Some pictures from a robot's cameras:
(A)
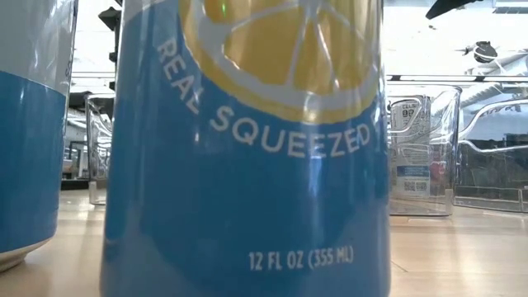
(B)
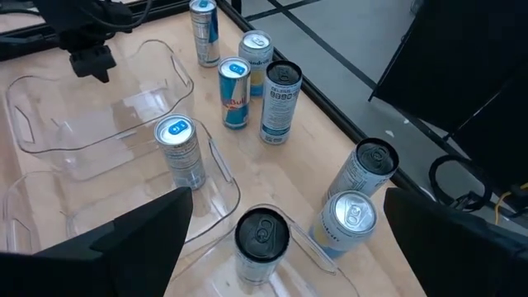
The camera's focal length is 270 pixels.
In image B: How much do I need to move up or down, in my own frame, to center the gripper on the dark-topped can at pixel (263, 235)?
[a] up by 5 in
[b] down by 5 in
b

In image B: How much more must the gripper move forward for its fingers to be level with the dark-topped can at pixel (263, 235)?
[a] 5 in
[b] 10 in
a

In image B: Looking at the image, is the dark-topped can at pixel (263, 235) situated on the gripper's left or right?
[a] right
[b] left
b

